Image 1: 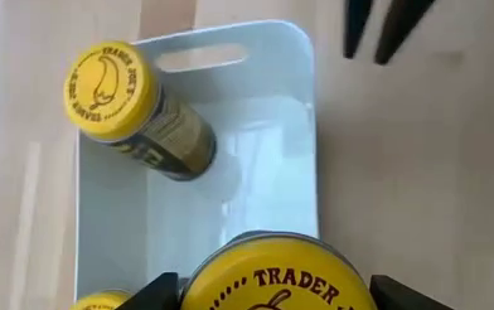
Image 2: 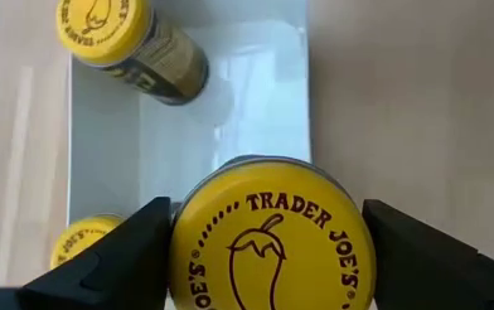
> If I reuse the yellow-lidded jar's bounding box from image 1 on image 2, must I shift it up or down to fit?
up
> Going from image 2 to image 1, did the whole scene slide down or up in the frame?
down
